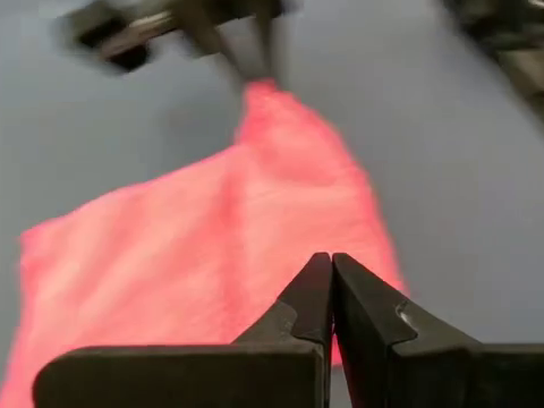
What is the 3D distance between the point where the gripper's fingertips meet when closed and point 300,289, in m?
0.031

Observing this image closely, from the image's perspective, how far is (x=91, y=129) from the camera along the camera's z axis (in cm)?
32.3

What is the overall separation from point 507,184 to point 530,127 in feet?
0.162

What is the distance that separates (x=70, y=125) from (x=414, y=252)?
1.008 feet

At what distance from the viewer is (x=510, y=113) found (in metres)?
0.227

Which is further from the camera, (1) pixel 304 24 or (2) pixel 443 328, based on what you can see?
(1) pixel 304 24

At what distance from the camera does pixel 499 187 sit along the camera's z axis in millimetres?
198

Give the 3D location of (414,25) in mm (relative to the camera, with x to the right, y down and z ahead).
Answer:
(123, -154, 308)

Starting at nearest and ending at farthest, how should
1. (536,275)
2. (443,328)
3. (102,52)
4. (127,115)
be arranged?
(443,328)
(536,275)
(102,52)
(127,115)

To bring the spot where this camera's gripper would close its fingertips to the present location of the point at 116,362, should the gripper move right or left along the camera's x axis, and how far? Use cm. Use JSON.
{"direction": "left", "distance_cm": 3.2}

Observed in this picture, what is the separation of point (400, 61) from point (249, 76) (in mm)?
139

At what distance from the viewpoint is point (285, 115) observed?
0.219 m

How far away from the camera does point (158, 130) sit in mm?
302

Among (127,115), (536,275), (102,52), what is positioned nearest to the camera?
(536,275)

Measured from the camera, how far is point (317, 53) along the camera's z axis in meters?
0.316

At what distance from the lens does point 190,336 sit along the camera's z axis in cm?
18.1

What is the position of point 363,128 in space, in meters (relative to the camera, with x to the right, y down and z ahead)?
(0.063, -0.052, 0.251)

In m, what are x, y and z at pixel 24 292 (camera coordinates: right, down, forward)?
(-0.147, 0.053, 0.226)

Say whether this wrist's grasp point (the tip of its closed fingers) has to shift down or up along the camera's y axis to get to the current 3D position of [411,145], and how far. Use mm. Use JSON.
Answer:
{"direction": "up", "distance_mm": 58}

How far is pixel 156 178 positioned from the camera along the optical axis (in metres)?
0.267

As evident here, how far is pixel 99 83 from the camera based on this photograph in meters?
0.367

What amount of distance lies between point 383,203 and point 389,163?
31mm

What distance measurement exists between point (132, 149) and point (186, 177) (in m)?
0.081

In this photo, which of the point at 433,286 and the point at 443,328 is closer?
the point at 443,328

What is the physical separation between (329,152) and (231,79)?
0.149 metres

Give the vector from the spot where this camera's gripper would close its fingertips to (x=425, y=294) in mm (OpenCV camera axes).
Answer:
(57, 23, 63)

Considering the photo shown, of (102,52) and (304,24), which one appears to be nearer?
(102,52)
